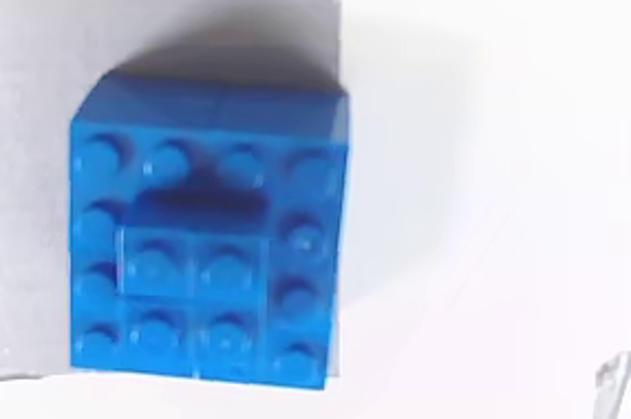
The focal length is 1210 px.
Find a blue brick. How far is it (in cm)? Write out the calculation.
Pixel: (201, 186)
Endpoints: (190, 375), (214, 85)
Size in pixels = sqrt((214 - 190)**2 + (375 - 85)**2) = 291 px
True size ~ 3.6 cm
Depth = focal length * true size / size in pixels = 1210 * 3.6 / 291 = 15.0 cm
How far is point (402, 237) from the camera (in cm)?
15.8
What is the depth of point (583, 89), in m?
0.15
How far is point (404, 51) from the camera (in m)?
0.15
